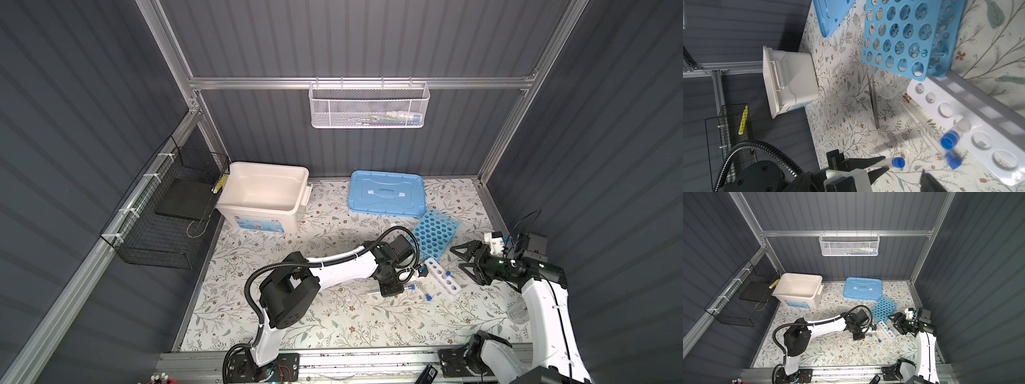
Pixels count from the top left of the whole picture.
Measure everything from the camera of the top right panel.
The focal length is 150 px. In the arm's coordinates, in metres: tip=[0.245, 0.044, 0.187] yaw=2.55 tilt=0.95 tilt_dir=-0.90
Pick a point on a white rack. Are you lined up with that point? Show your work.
White rack: pixel (1021, 143)
Where the gripper would land if lowered vertically: (954, 126)
Offset right in the picture ≈ 0.052 m
Offset up in the picture ≈ 0.001 m
Picture right, in the arm's axes = (cos(yaw), sin(yaw)) = (cos(2.55), sin(2.55)) = (-0.830, 0.558)
Picture up, in the arm's axes = (-sin(yaw), cos(yaw)) = (-0.558, -0.830)
Move = offset right * picture right + offset up * picture up = 0.052 * (-0.830, 0.558) + 0.001 * (-0.558, -0.830) = (-0.044, 0.028) m
New position = tip + move = (0.245, 0.044) + (-0.044, 0.028) = (0.201, 0.072) m
Length of the move = sqrt((-0.044)^2 + 0.028^2) = 0.052 m
Lined up (within 0.02 m)? 0.052 >= 0.02, so no
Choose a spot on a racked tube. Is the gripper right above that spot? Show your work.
Racked tube: pixel (948, 140)
Where the gripper would land if lowered vertically: (954, 126)
Offset right in the picture ≈ 0.011 m (measured parallel to the ground, though from here the point appears left of the landing spot)
Offset up in the picture ≈ 0.000 m
Picture right, in the arm's axes = (cos(yaw), sin(yaw)) = (cos(2.55), sin(2.55)) = (-0.830, 0.558)
Picture up, in the arm's axes = (-sin(yaw), cos(yaw)) = (-0.558, -0.830)
Move = offset right * picture right + offset up * picture up = 0.011 * (-0.830, 0.558) + 0.000 * (-0.558, -0.830) = (-0.009, 0.006) m
New position = tip + move = (0.245, 0.044) + (-0.009, 0.006) = (0.236, 0.050) m
Length of the move = sqrt((-0.009)^2 + 0.006^2) = 0.011 m
Lined up (within 0.02 m)? 0.011 < 0.02, so yes
